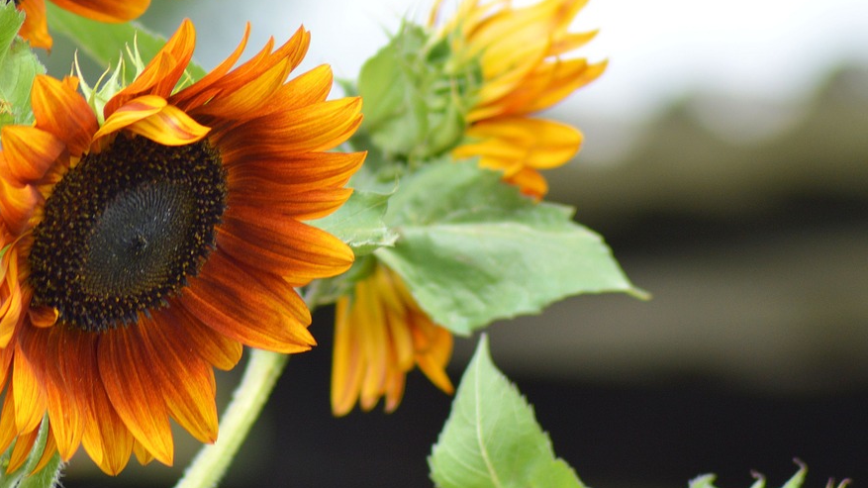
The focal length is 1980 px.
Input: distance camera the large green leaf at column 489, row 247
Round it.
Output: about 57 cm
Input: What depth would a depth sensor at the camera report for the dark brown disc floret at column 127, row 231? Round it.
Output: about 49 cm
Input: Relative to the camera, is the point at column 239, row 143 nearer than the point at column 559, row 264? Return a boolean.
Output: true
